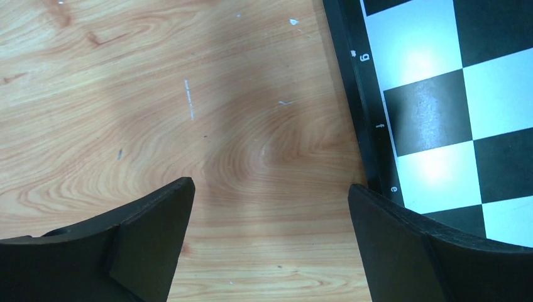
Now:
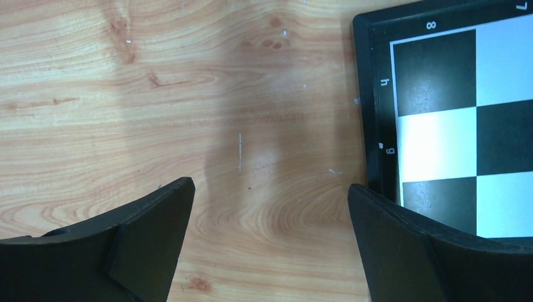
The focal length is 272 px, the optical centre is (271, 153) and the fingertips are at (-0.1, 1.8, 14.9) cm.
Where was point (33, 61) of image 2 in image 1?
out of view
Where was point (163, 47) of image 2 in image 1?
[95, 2]
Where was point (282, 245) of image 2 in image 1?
[247, 191]
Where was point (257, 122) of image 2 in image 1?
[199, 64]
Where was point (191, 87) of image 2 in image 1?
[130, 40]
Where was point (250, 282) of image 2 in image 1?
[225, 237]
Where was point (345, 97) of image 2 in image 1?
[281, 20]
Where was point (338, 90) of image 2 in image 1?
[272, 13]
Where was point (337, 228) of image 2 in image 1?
[300, 164]
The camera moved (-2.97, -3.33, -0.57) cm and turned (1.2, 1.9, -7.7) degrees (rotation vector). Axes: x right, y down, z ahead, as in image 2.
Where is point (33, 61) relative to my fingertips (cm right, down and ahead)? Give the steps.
Same point in image 1: out of view, so can't triangulate
Estimated depth ≈ 17.4 cm
Right of the camera ≈ -15.4 cm
Down from the camera ≈ -5.9 cm
From the fingertips = (right, down, depth) - fingertips = (-15.4, -5.9, 17.4) - (-0.1, 1.8, 14.9) = (-15.3, -7.7, 2.5) cm
Between the fingers? no
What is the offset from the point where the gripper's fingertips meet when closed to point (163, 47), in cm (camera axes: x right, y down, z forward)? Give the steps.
Same point in image 1: (95, 2)
Lens distortion: small
Corrected for the turn = (95, 2) rotated by (-1.2, -1.9, 7.7) degrees = (106, -17)
Disparity in y = -17 - 47 = -64 px
Pixels from centre = -17 - 153 = -170 px
Depth = (focal length × move down - pixels from centre × move ahead) / disparity = (272 × (-3.33) - (-170) × (-0.57)) / (-64) = (-905.76 - 96.9) / (-64) = -1002.66 / (-64) = 15.7 cm
Right of the camera = (x - centre x) × depth / focal length = (163 - 271) × 15.7 / 272 = -6.2 cm
Down from the camera = (y - centre y) × depth / focal length = (47 - 153) × 15.7 / 272 = -6.1 cm
From the fingertips = (right, down, depth) - fingertips = (-6.2, -6.1, 15.7) - (-0.1, 1.8, 14.9) = (-6.1, -7.9, 0.8) cm
Between the fingers? no
